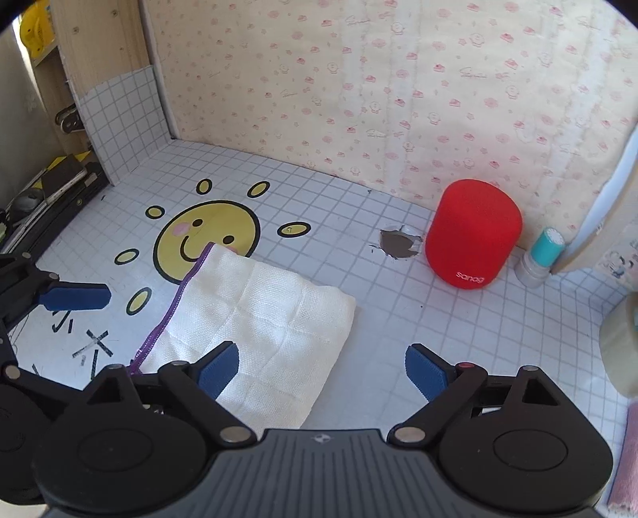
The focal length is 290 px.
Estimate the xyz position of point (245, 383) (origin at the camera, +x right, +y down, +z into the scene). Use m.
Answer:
(-0.053, 0.074, 0.194)

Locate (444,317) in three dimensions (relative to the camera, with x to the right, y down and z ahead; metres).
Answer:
(0.107, 0.035, 0.240)

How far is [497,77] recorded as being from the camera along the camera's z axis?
17.1cm

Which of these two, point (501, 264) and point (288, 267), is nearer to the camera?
point (501, 264)

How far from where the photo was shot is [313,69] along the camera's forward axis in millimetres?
249

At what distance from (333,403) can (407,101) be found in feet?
0.87

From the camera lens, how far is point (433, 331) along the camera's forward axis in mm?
233

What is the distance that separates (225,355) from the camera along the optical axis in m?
0.12

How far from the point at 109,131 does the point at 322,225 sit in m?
0.35

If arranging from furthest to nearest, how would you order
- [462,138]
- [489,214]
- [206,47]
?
[206,47] > [462,138] > [489,214]

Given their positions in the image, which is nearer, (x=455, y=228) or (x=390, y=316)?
(x=455, y=228)

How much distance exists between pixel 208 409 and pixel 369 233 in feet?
0.84

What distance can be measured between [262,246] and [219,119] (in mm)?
223

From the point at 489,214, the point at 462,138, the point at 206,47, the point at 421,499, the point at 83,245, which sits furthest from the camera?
the point at 83,245

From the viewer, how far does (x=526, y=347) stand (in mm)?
218

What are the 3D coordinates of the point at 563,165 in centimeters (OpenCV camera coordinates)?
(22.3, -10.3, 19.1)

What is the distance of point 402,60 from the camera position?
0.20 metres

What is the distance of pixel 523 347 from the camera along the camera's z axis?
218 mm

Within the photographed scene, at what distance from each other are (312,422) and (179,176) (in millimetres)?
352

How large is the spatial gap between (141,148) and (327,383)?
17.40 inches

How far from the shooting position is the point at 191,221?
0.31 m

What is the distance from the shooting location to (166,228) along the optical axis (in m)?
0.30
